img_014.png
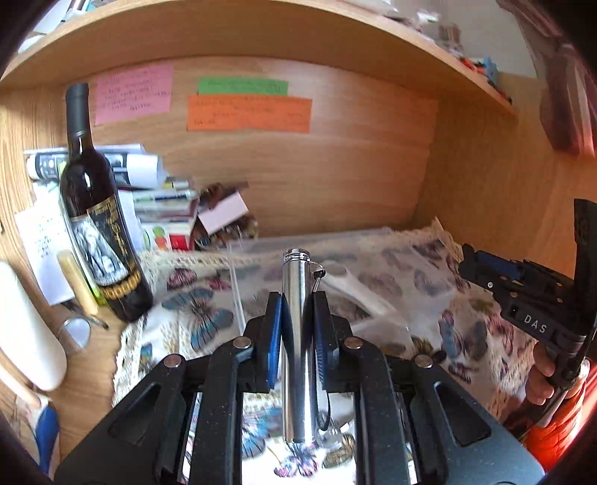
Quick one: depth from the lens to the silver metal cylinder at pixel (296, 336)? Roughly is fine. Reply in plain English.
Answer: 102 millimetres or so.
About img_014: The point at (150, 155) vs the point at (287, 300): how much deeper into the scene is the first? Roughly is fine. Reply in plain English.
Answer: Roughly 102 millimetres.
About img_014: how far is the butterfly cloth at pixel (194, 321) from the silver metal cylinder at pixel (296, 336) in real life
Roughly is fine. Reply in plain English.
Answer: It's about 195 millimetres.
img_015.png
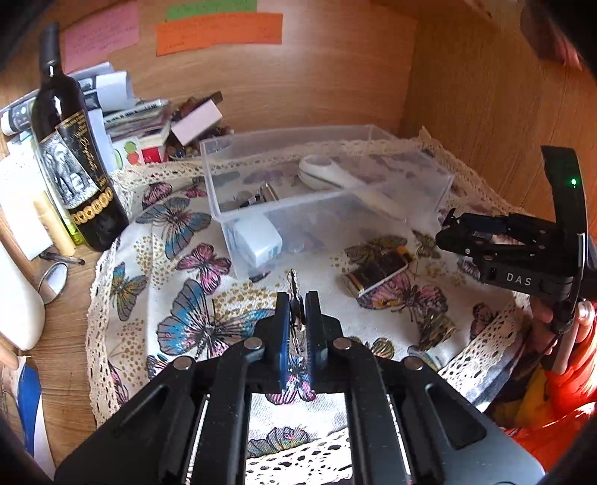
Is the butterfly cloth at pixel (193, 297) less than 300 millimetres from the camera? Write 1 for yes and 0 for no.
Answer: 1
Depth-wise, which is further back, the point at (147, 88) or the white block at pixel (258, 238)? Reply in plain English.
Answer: The point at (147, 88), I'd say.
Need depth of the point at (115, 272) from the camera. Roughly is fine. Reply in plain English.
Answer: The depth is 179 millimetres.
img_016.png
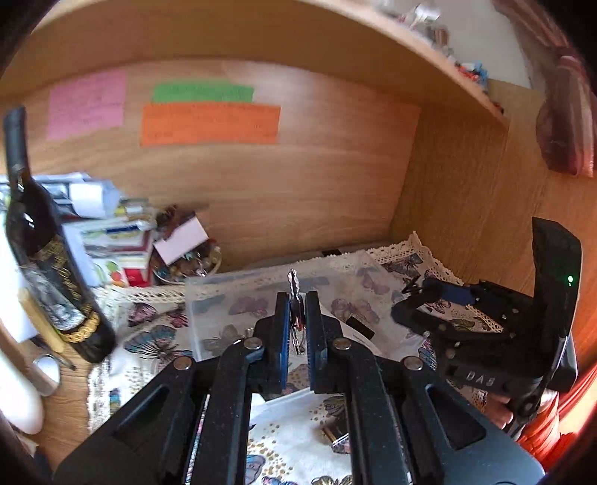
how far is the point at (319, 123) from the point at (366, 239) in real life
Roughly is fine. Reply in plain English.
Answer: It comes to 300 millimetres.
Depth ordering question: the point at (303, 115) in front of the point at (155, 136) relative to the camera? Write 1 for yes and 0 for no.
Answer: 0
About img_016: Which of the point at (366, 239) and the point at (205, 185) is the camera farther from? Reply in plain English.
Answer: The point at (366, 239) is the more distant one.
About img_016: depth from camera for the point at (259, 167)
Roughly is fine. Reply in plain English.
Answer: 347 millimetres, roughly.
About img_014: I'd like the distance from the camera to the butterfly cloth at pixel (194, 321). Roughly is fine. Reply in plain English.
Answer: Close to 244 millimetres.
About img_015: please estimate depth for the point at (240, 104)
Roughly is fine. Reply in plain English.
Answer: Roughly 337 millimetres from the viewpoint.
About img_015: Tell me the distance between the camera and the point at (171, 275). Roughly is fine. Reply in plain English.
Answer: About 184 millimetres.
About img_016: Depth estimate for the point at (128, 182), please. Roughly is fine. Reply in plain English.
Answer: It's 263 millimetres away.
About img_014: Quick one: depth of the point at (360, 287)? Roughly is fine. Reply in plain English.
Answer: Maybe 294 millimetres.
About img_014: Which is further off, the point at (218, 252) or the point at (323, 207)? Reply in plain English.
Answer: The point at (323, 207) is the farther one.
